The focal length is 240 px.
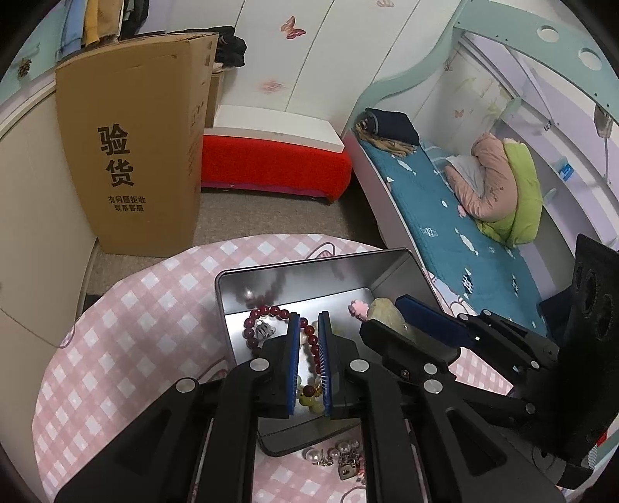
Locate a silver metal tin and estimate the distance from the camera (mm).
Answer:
(309,267), 145 mm

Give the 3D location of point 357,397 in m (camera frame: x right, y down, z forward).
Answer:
(0.015, 0.045, 0.068)

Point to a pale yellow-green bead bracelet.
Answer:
(309,400)

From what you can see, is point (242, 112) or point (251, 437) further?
point (242, 112)

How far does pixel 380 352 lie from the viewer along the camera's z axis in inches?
4.85

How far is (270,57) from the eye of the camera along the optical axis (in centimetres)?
87.5

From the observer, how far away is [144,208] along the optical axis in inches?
26.08

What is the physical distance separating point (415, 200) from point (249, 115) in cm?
89.8

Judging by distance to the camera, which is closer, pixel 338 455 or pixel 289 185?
pixel 338 455

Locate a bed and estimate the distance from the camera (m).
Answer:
(464, 217), 1.098 m

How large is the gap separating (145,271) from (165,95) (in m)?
0.51

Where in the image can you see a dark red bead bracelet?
(266, 311)

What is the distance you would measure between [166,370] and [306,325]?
11.3cm

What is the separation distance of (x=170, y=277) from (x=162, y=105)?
0.52 m

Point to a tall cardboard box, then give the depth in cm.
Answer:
(135,146), 47.9 cm

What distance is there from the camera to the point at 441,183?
3.982 ft

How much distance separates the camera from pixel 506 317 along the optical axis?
773 mm

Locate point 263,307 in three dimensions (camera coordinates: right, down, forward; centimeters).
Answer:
(-3.5, 3.6, 17.6)

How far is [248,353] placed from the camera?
0.16 m

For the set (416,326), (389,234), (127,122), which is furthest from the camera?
(389,234)

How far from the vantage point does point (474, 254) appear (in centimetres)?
92.9

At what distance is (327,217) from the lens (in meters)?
1.35

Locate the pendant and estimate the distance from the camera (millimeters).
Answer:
[389, 315], 142 millimeters
